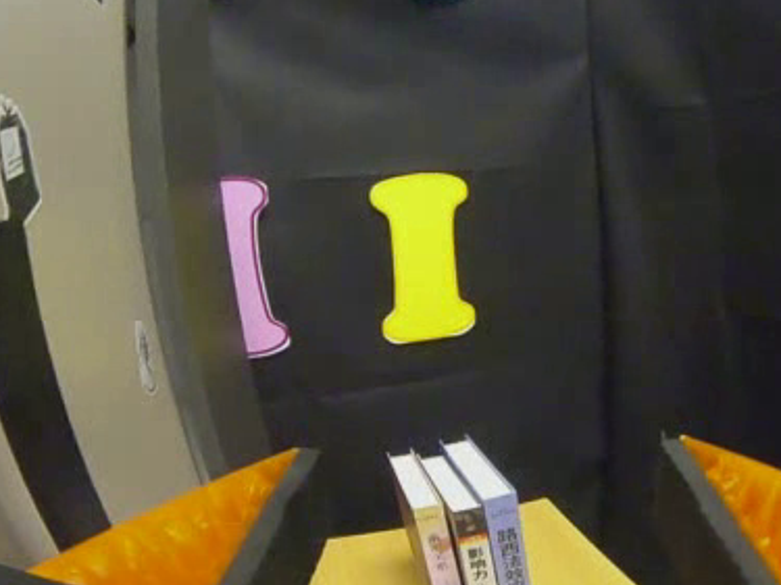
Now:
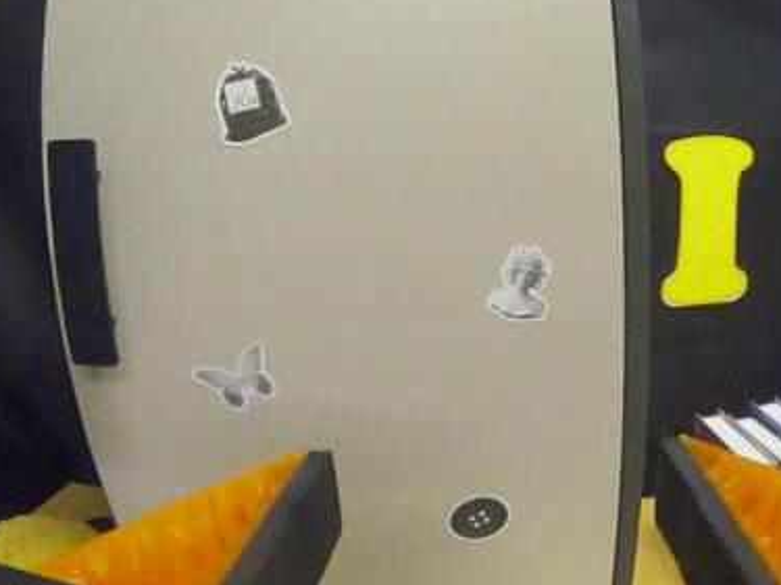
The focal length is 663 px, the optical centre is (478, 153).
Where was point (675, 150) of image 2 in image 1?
[381, 191]
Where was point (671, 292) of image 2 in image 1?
[393, 330]
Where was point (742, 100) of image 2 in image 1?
[457, 135]
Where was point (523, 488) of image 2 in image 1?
hidden
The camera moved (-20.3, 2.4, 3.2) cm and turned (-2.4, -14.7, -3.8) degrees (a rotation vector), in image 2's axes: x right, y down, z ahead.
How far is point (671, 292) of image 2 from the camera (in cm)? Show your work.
In image 1: (393, 330)
Lens distortion: too large to triangulate
Depth ≈ 104.5 cm
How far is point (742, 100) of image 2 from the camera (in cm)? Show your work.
In image 1: (457, 135)
Lens distortion: too large to triangulate
Depth ≈ 106.6 cm
